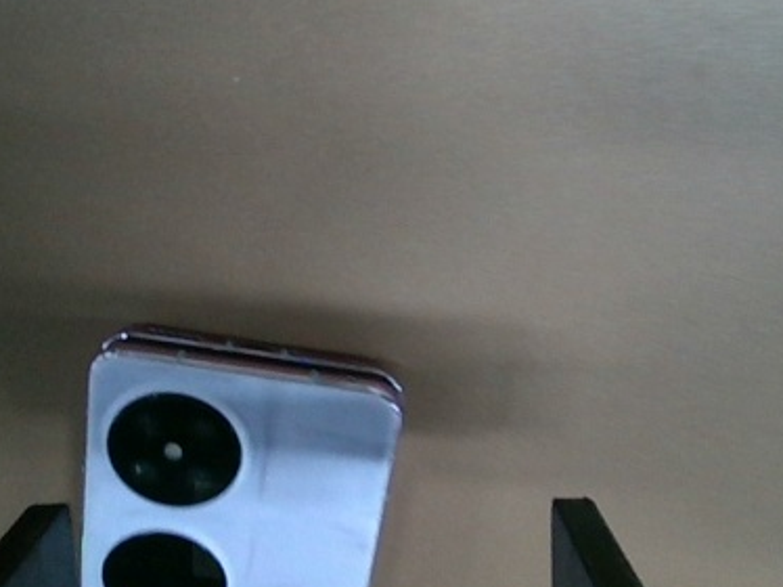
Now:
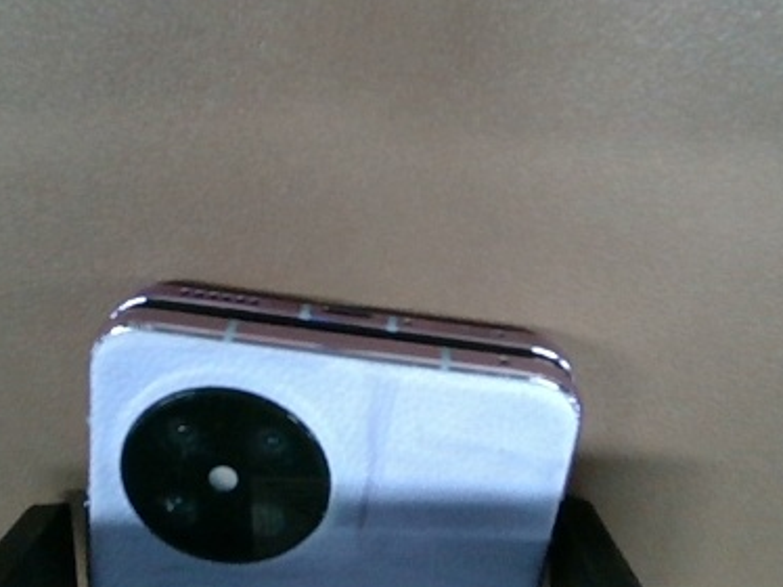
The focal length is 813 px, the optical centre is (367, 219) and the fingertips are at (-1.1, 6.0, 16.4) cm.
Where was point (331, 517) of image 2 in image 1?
[242, 477]
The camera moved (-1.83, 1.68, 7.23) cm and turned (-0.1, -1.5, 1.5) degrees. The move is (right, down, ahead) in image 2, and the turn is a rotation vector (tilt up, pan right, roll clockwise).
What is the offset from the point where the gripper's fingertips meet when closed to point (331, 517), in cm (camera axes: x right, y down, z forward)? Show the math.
Match in image 1: (242, 477)
Lens distortion: small
Corrected for the turn = (242, 477) rotated by (0.1, 1.5, -1.5) degrees = (271, 477)
Shift in x = 271 − 331 = -60 px
Pixels from centre = 271 − 367 = -96 px
Depth = (focal length × move right − pixels from centre × move ahead) / shift = (813 × (-1.83) − (-96) × 7.23) / (-60) = (-1487.79 − (-694.08)) / (-60) = -793.71 / (-60) = 13.2 cm
Right of the camera = (x − centre x) × depth / focal length = (331 − 367) × 13.2 / 813 = -0.6 cm
Down from the camera = (y − centre y) × depth / focal length = (517 − 219) × 13.2 / 813 = 4.8 cm
Offset = (right, down, depth) − fingertips = (-0.6, 4.8, 13.2) − (-1.1, 6.0, 16.4) = (0.5, -1.2, -3.2) cm
Would the fingertips close on that exact spot? maybe
